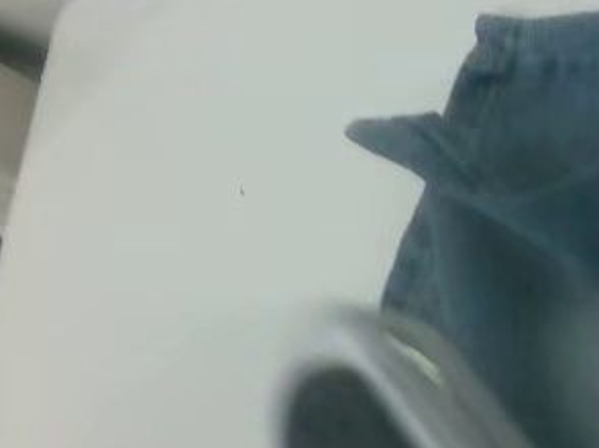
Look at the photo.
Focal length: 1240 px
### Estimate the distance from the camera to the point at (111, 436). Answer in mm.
700 mm.

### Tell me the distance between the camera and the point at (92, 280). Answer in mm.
The camera is 774 mm from the point at (92, 280).

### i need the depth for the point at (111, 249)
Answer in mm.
Close to 764 mm.

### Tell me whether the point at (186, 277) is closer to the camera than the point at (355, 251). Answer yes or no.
no

